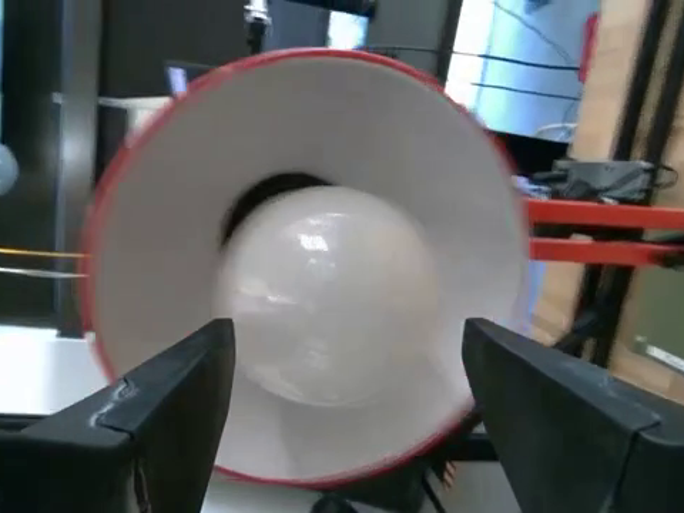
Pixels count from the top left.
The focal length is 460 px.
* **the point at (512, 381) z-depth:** 0.09 m
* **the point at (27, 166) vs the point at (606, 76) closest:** the point at (606, 76)
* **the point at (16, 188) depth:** 2.71 m
